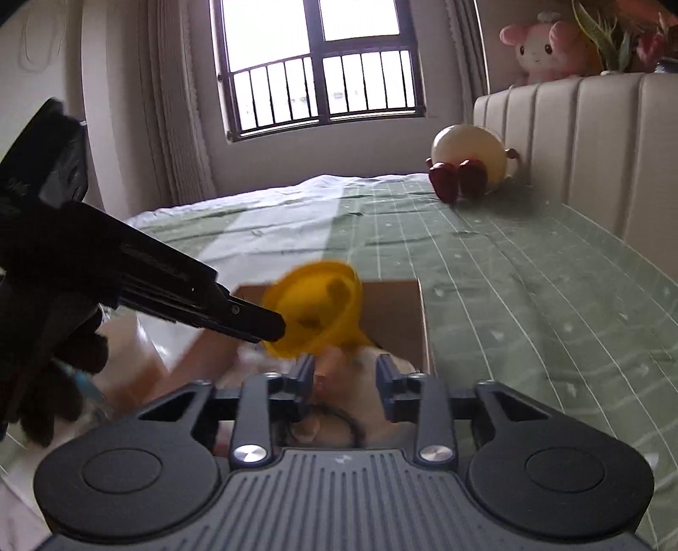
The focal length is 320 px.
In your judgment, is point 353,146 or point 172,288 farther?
point 353,146

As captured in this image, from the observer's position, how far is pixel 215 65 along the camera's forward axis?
5.588 ft

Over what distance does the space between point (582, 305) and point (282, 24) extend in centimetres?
238.9

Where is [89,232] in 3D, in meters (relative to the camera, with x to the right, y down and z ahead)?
(-0.100, -0.022, 0.093)

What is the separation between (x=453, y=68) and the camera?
5.186 ft

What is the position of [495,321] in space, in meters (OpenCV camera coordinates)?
(0.164, 0.038, 0.312)

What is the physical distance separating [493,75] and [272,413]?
54.97 inches

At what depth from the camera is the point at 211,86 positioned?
1.779m

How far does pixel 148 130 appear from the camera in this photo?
182.3 centimetres

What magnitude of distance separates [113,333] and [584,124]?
753 mm

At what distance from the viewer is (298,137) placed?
1951 mm

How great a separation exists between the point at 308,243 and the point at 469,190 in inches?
16.96

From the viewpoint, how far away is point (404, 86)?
5.816 ft

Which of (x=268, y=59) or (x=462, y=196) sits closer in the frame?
(x=462, y=196)

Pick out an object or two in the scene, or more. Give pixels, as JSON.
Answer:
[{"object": "pink plush", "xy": [547, 47]}, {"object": "black cord", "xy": [352, 428]}]

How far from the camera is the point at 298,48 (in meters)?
1.703

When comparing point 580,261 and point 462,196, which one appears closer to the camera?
point 580,261

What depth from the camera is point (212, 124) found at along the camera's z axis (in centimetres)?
191.5
